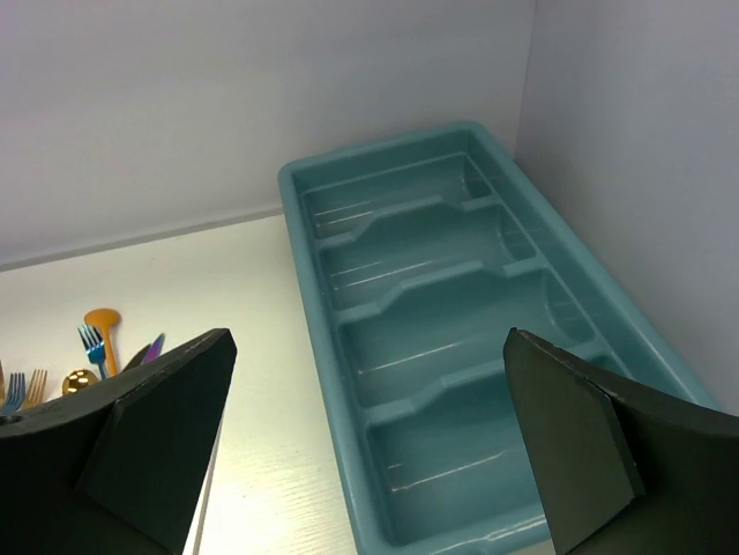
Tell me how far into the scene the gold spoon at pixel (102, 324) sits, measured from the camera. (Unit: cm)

I'd say 58.3 centimetres.

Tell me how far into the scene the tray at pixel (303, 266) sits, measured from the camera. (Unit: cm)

I'd say 49.7 centimetres.

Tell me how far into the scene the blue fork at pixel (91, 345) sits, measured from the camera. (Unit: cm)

I'd say 56.7 centimetres.

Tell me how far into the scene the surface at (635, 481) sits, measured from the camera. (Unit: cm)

I'd say 7.4 centimetres.

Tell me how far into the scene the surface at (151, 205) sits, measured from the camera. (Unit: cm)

I'd say 70.8 centimetres.

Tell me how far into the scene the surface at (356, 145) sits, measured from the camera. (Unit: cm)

I'd say 64.7 centimetres.

